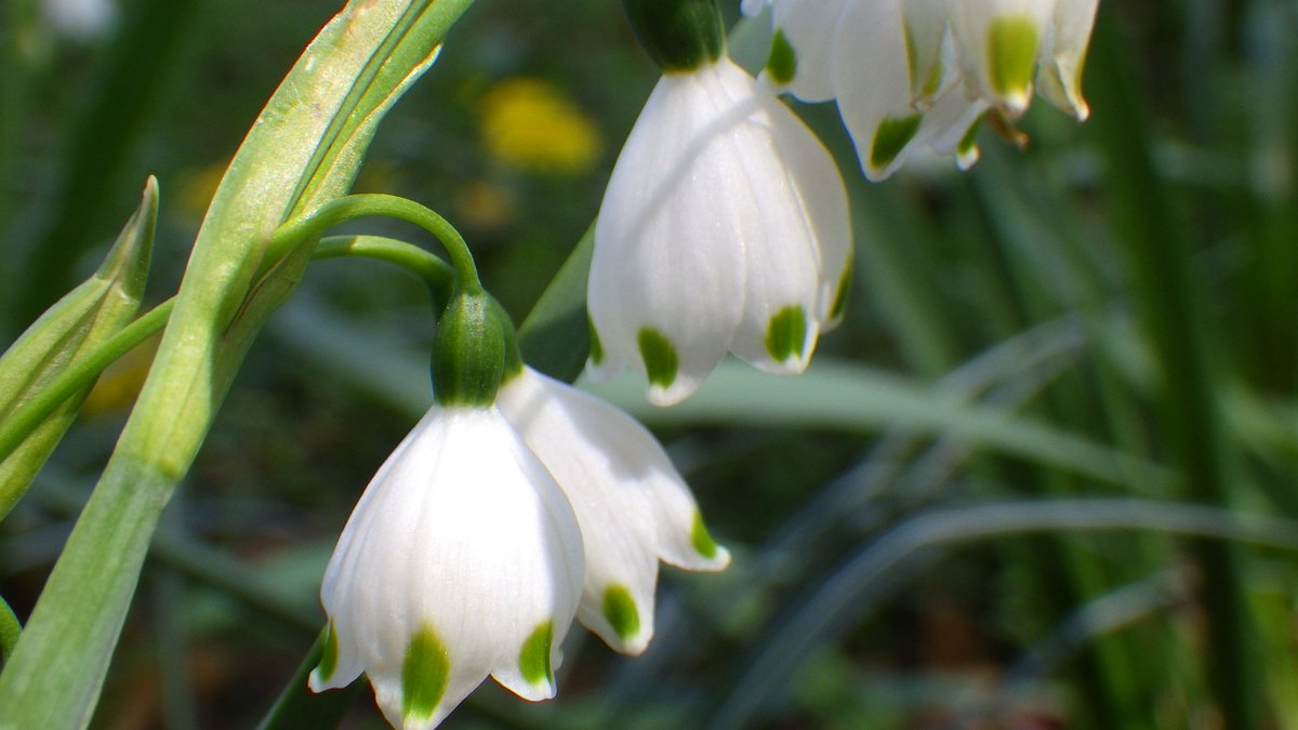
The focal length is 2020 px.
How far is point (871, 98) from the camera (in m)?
0.094
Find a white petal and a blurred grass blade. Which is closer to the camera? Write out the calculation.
White petal: pixel (673, 238), depth ≈ 9.3 cm
Blurred grass blade: pixel (876, 409), depth ≈ 16.4 cm
Comparison: 9.3 < 16.4
Closer: white petal
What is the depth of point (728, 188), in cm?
9.4
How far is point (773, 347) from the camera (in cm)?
9.4
